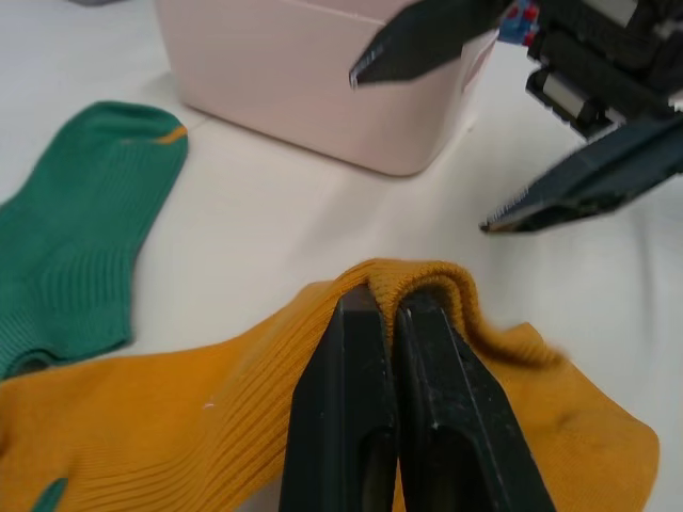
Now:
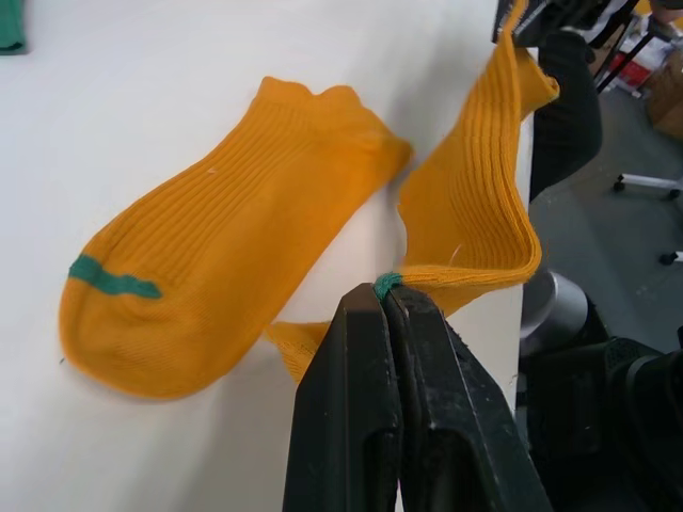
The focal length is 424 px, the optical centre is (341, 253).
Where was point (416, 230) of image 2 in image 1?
out of view
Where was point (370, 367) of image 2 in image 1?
on the gripper
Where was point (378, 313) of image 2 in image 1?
on the gripper
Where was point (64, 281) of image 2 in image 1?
out of view
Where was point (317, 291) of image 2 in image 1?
out of view
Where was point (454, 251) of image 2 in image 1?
out of view
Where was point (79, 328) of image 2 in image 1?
out of view
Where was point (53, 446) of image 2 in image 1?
out of view
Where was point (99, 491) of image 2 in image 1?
out of view
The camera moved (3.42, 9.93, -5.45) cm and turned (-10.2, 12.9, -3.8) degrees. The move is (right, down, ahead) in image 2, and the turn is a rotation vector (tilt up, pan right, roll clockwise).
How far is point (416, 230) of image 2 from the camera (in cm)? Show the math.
In image 1: out of view, so can't triangulate
Estimated depth ~ 18.7 cm
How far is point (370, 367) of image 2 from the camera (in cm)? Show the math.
In image 1: it moves with the camera, so can't triangulate
Estimated depth ~ 6.4 cm
